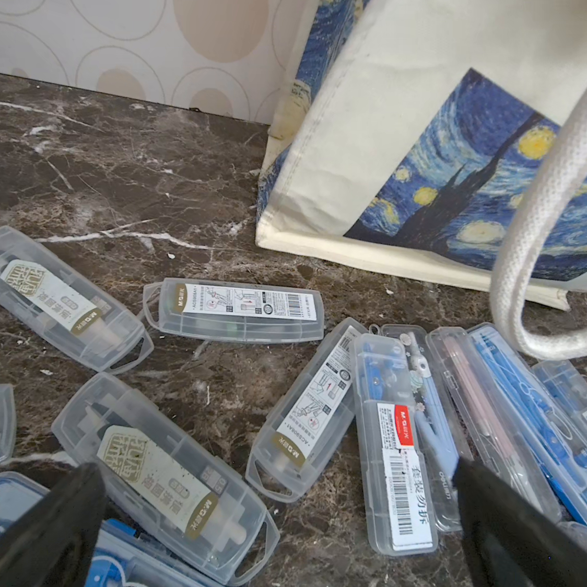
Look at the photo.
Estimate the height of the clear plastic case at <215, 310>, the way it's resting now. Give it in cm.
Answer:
1.9 cm
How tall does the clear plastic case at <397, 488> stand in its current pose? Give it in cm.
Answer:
3.6 cm
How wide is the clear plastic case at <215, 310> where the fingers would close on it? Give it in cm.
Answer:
4.3 cm
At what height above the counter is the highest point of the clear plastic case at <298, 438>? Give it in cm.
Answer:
1.9 cm
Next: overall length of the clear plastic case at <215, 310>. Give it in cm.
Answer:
13.7 cm
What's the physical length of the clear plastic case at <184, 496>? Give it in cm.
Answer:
14.1 cm
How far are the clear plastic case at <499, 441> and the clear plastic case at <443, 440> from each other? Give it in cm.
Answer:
4.3 cm
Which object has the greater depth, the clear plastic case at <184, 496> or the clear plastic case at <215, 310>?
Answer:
The clear plastic case at <215, 310>
